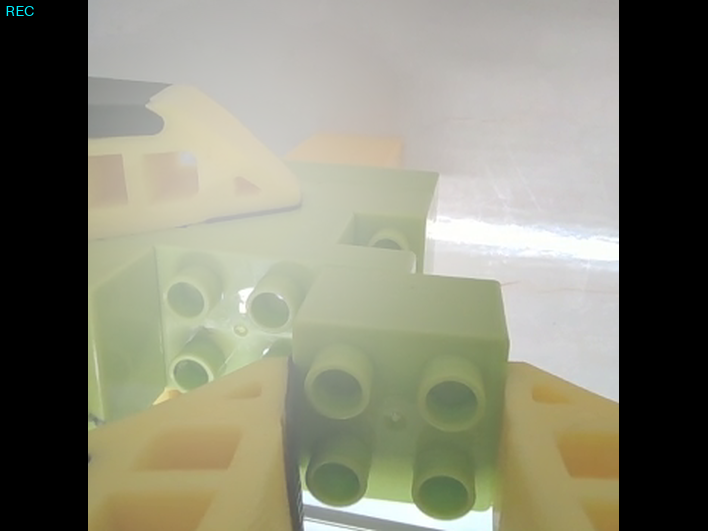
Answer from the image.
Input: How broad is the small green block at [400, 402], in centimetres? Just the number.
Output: 2.8
